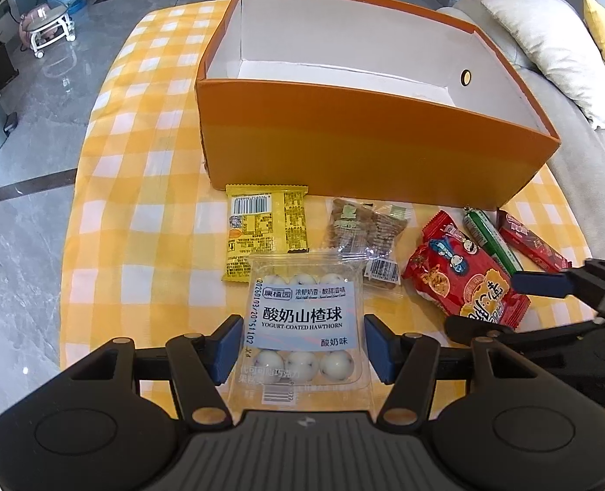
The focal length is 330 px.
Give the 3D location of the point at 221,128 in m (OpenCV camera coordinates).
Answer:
(-0.056, -0.081, 0.210)

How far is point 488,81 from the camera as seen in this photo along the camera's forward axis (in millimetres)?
301

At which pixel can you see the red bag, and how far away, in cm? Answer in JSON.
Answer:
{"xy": [457, 277], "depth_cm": 23.7}

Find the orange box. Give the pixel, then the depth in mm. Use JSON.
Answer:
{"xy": [369, 158], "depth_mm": 238}

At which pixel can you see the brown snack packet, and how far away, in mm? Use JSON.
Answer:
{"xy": [363, 231], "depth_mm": 244}

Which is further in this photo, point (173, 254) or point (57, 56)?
point (57, 56)

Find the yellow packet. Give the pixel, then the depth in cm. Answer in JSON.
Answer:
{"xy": [268, 227], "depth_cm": 24.9}

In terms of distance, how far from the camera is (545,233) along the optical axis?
303 millimetres

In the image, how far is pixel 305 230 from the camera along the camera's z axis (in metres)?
0.25

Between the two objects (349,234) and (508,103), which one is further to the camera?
(508,103)

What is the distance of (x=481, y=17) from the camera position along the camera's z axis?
2.010ft

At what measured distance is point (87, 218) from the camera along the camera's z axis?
245 millimetres

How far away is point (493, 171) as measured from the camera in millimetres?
245

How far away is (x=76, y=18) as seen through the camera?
1249mm

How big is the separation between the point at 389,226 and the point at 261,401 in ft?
0.55

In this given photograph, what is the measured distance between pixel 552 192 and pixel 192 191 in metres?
0.44

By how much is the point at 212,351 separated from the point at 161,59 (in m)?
0.43

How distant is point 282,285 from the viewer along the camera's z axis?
0.16 metres

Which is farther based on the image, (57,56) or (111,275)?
(57,56)

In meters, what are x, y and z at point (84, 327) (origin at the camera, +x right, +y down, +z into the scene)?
(-0.172, 0.065, 0.209)

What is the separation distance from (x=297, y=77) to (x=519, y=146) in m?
0.27
